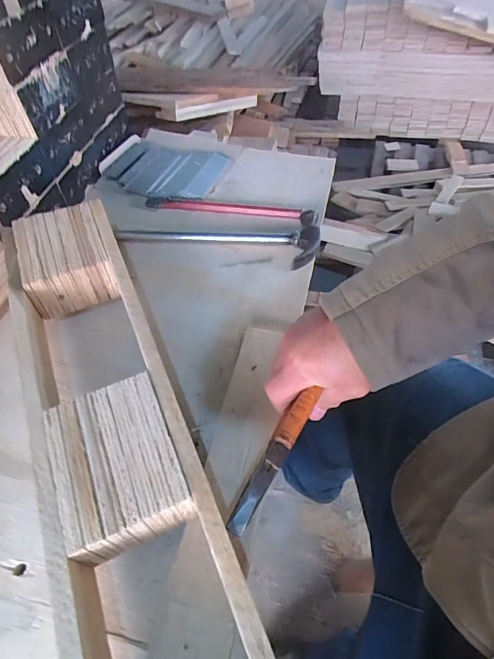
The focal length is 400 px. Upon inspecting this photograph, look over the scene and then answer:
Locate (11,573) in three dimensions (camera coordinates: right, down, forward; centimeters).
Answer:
(-19.8, 20.4, 33.8)

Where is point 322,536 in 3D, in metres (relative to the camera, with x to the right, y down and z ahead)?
(0.172, 0.472, 0.920)

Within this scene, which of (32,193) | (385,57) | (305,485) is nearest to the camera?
(32,193)

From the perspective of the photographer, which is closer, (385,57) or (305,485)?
(305,485)

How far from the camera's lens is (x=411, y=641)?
353mm

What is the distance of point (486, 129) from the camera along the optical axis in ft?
5.285

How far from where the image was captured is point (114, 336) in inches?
18.98

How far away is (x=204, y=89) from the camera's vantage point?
1.053 m

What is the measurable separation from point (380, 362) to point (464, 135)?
1715 mm

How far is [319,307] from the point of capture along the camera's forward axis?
356 mm

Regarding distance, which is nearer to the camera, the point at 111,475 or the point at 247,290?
the point at 111,475

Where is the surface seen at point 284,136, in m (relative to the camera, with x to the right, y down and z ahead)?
(0.128, -0.660, 1.377)

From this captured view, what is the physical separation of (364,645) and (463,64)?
5.669 ft

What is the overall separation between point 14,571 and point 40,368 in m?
0.172

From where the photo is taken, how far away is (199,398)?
428 millimetres

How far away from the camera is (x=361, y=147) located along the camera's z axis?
1711 millimetres

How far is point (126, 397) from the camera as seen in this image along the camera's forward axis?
1.130ft

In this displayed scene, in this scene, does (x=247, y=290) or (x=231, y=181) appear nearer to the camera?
(x=247, y=290)

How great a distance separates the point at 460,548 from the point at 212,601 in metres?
0.199

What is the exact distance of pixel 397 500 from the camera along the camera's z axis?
435mm

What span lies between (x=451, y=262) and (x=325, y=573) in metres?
0.820

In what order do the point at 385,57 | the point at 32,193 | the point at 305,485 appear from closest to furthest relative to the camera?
1. the point at 32,193
2. the point at 305,485
3. the point at 385,57

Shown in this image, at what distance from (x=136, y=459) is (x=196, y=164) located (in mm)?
508
